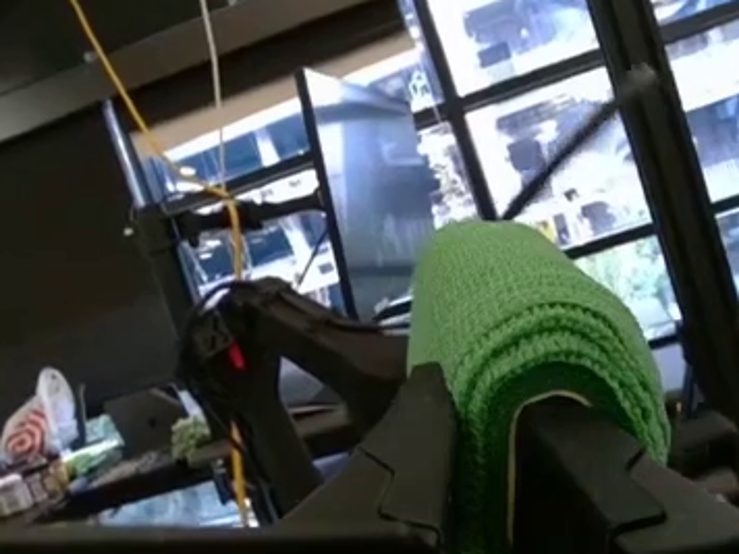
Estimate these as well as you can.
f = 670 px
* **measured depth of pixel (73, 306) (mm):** 3316
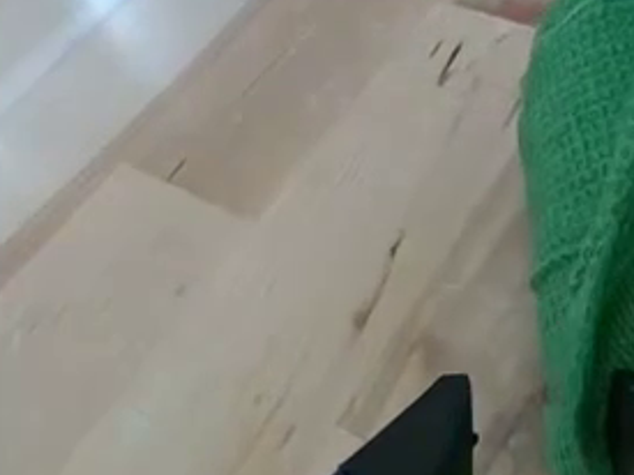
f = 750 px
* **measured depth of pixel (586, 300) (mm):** 107
